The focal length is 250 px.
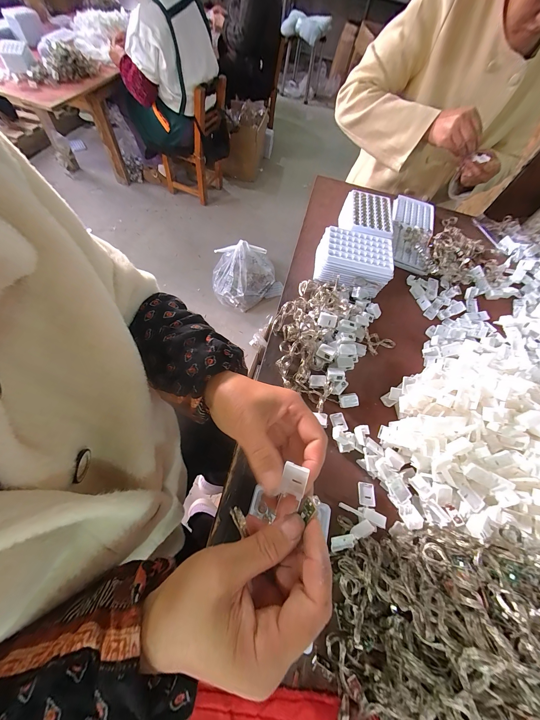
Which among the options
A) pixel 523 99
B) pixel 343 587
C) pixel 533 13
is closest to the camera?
pixel 343 587

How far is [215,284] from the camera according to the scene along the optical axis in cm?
130.1

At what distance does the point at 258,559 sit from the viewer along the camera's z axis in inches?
6.13

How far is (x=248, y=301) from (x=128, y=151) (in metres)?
1.391

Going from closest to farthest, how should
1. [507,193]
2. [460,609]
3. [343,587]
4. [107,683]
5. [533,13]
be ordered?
[107,683]
[460,609]
[343,587]
[533,13]
[507,193]

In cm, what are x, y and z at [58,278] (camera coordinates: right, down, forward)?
(-14.4, -5.5, 17.1)

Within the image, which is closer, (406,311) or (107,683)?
(107,683)

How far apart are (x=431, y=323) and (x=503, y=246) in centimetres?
35.4

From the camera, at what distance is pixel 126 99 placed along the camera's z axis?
1376mm

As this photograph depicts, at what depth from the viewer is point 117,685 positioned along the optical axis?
13.8cm

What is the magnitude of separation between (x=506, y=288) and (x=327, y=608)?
2.267 feet

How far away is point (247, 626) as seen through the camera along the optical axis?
0.461 feet

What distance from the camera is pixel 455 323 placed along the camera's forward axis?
48.0 centimetres

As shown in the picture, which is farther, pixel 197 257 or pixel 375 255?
pixel 197 257

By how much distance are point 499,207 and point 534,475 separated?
1.290 m

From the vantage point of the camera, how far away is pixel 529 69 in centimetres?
57.5

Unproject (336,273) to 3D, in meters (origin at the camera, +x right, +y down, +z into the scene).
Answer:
(0.122, -0.157, 0.459)

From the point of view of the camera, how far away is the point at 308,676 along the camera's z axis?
0.255 m

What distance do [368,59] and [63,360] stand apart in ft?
3.230

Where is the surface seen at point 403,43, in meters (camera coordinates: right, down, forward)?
(0.318, -0.756, 0.601)

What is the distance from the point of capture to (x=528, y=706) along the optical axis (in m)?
0.195

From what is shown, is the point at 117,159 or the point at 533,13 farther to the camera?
the point at 117,159

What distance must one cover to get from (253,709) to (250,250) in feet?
4.413
